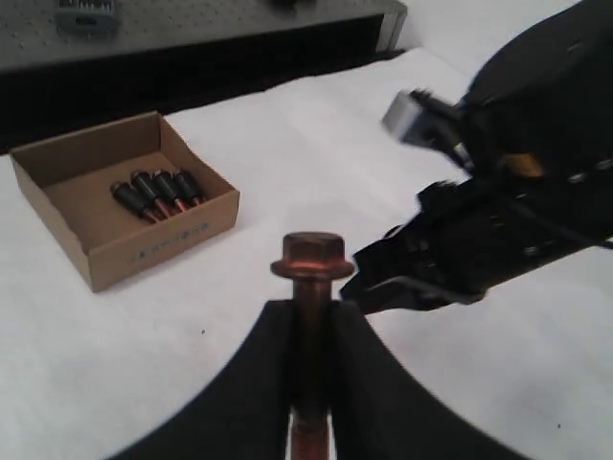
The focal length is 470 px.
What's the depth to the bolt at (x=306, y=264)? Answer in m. 0.106 meters.
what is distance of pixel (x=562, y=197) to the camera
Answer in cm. 20.7 centimeters.
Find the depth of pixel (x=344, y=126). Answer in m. 0.640 meters.
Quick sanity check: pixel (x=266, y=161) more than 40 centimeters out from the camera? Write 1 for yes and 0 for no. 1
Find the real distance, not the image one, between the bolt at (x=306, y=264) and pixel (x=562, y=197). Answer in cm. 15.1 centimeters.
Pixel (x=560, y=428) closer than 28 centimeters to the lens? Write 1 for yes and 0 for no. 0
